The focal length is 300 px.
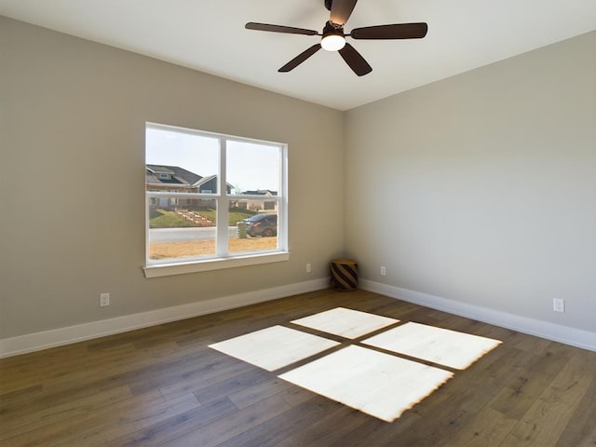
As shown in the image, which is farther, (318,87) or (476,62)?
(318,87)

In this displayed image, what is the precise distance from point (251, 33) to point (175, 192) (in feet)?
5.73

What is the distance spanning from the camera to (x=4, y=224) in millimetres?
2406

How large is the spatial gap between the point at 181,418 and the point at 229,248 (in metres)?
2.13

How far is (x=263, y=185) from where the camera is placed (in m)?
4.00

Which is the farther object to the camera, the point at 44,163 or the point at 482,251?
the point at 482,251

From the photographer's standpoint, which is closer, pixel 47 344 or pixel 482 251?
pixel 47 344

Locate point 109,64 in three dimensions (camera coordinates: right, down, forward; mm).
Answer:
(-1772, -1492, 2809)

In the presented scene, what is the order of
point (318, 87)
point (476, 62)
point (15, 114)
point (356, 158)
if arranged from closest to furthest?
1. point (15, 114)
2. point (476, 62)
3. point (318, 87)
4. point (356, 158)

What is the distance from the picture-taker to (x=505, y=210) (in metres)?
3.07

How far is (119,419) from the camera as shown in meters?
1.72

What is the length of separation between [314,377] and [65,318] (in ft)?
7.41

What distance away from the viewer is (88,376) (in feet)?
7.09

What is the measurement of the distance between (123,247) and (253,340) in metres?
1.56

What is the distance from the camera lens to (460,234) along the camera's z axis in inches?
135

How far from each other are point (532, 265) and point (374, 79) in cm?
260

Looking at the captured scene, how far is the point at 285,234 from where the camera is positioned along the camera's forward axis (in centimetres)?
415

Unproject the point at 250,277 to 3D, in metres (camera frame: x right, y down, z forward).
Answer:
(-0.61, 0.69, 3.78)

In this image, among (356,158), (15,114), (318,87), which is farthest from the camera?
(356,158)

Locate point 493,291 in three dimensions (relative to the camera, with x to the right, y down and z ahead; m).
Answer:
(2.08, 0.73, 3.18)

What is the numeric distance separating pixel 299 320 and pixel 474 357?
1.63m

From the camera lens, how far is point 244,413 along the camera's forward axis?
69.9 inches

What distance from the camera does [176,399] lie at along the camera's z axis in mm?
1911
